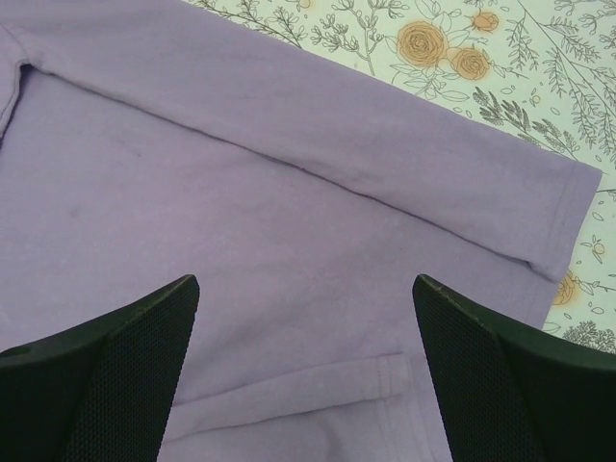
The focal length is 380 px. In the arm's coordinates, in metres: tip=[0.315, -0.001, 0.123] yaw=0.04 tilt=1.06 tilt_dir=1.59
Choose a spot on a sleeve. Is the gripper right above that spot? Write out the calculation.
Sleeve: pixel (171, 60)
Going straight down, the gripper lands at: (301, 293)
Error right in the picture: about -0.097 m
Error up in the picture: about 0.172 m
Picture right, in the arm's axes = (cos(yaw), sin(yaw)) = (cos(0.04), sin(0.04)) = (0.999, 0.040)
Picture up, in the arm's axes = (-sin(yaw), cos(yaw)) = (-0.040, 0.999)
Move = error right * picture right + error up * picture up = -0.097 * (0.999, 0.040) + 0.172 * (-0.040, 0.999) = (-0.104, 0.168) m
Goal = tip + move = (0.315, -0.001) + (-0.104, 0.168) = (0.211, 0.167) m
Length of the move = sqrt((-0.104)^2 + 0.168^2) = 0.198 m
Lined up (within 0.02 m)? 0.198 >= 0.02, so no
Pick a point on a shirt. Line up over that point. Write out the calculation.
Shirt: pixel (178, 143)
Going straight down, the gripper lands at: (301, 293)
Error right in the picture: about -0.088 m
Error up in the picture: about 0.106 m
Picture right, in the arm's axes = (cos(yaw), sin(yaw)) = (cos(0.04), sin(0.04)) = (0.999, 0.040)
Picture up, in the arm's axes = (-sin(yaw), cos(yaw)) = (-0.040, 0.999)
Move = error right * picture right + error up * picture up = -0.088 * (0.999, 0.040) + 0.106 * (-0.040, 0.999) = (-0.092, 0.102) m
Goal = tip + move = (0.315, -0.001) + (-0.092, 0.102) = (0.223, 0.101) m
Length of the move = sqrt((-0.092)^2 + 0.102^2) = 0.137 m
Lined up before moving (within 0.02 m)? 0.137 >= 0.02, so no
